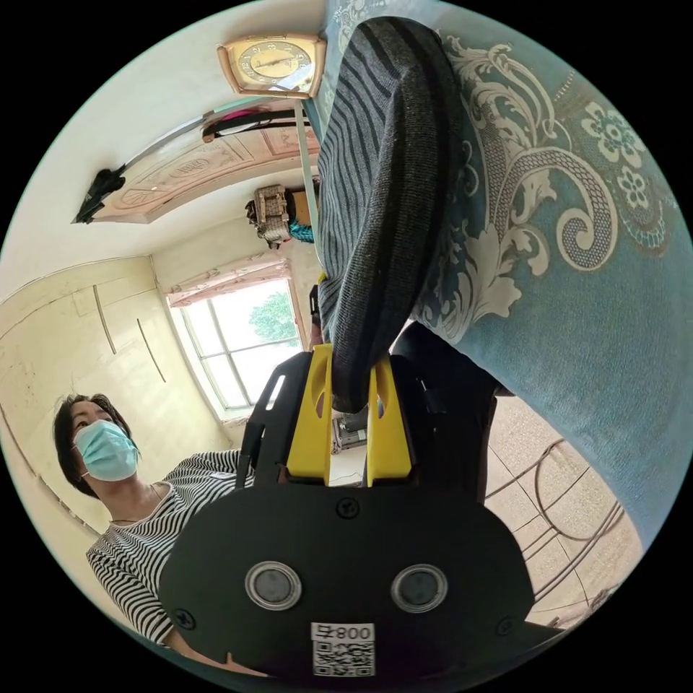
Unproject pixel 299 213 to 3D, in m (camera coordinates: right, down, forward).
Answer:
(-0.481, -1.484, 1.824)

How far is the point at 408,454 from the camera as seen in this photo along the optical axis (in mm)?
64

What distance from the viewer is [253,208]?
66.24 inches

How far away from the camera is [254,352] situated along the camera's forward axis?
3461 millimetres

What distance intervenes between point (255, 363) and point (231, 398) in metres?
1.111

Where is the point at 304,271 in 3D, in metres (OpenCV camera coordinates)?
(-0.570, -1.188, 2.746)

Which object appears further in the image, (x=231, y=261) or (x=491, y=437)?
(x=231, y=261)

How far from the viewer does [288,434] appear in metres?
0.070

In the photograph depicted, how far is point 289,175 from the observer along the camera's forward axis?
1420mm

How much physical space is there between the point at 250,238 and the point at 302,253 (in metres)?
0.776

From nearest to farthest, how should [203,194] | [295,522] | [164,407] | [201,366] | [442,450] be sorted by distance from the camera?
[295,522]
[442,450]
[203,194]
[164,407]
[201,366]

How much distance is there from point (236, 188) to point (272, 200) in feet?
1.307

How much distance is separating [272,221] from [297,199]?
38.6 cm

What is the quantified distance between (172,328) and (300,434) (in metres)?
4.031

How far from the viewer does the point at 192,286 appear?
250.8 cm

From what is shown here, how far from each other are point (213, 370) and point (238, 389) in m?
0.637

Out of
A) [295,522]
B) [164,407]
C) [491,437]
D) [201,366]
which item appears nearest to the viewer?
[295,522]

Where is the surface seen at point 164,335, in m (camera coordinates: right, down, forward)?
(-2.992, -0.313, 2.578)

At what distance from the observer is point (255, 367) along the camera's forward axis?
3621 millimetres

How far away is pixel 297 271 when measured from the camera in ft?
8.951

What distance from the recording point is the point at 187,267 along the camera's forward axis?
95.98 inches

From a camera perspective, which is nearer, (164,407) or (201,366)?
(164,407)

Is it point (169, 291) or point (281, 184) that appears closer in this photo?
point (281, 184)
